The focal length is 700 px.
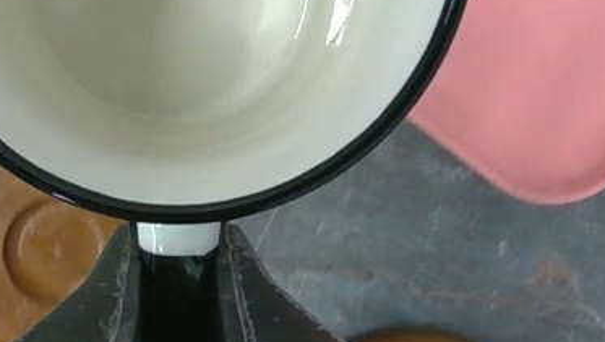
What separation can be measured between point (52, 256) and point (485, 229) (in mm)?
164

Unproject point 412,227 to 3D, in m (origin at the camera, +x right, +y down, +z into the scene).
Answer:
(0.040, 0.021, 0.277)

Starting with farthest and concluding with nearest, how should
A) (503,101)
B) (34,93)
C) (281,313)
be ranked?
(503,101) → (34,93) → (281,313)

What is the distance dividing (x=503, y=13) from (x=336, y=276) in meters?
0.116

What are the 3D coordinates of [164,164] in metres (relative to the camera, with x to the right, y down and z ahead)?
(-0.024, -0.001, 0.119)

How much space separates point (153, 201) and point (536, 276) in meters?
0.212

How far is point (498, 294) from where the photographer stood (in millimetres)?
283

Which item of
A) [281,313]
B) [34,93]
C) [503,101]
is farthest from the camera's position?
[503,101]

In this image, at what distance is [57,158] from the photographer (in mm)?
111

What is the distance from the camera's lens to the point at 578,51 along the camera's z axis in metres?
0.280

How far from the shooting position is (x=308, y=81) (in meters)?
0.130

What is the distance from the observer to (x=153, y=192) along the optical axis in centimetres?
11.1

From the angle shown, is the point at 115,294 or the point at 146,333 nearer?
the point at 115,294

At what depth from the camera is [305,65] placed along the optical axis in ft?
0.436

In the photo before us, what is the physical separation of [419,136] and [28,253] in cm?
15.3

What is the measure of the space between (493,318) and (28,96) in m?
0.216

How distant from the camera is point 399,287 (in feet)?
0.909

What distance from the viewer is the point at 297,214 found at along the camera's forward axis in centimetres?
26.9

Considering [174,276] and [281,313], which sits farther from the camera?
[174,276]

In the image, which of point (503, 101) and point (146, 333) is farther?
point (503, 101)

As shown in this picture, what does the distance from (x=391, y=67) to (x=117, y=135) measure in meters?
0.050

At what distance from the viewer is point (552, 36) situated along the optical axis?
278mm

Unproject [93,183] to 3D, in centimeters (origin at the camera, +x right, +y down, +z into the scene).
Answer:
(-3.4, 0.2, 10.9)
